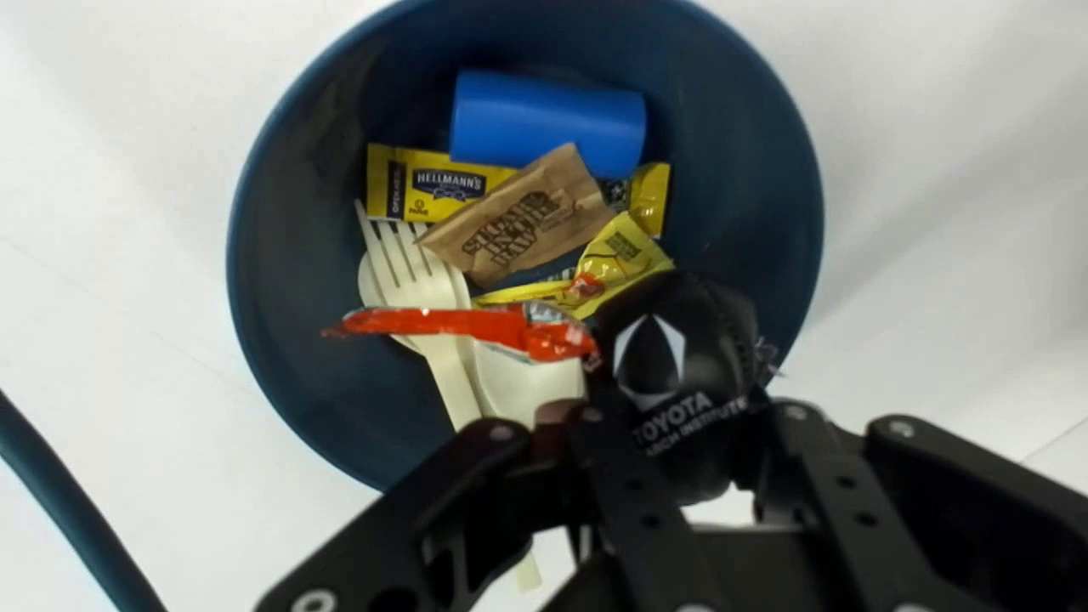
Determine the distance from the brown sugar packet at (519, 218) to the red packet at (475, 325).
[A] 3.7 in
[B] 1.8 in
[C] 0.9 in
[B]
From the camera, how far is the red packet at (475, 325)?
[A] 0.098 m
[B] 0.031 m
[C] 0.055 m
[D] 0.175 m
[D]
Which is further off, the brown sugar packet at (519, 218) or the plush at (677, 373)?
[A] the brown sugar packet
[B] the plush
[A]
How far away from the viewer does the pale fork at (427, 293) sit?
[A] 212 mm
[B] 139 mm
[A]
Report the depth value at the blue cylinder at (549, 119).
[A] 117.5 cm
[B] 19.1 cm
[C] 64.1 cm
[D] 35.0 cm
[B]
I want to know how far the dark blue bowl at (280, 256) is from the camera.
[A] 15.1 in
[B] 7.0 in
[B]
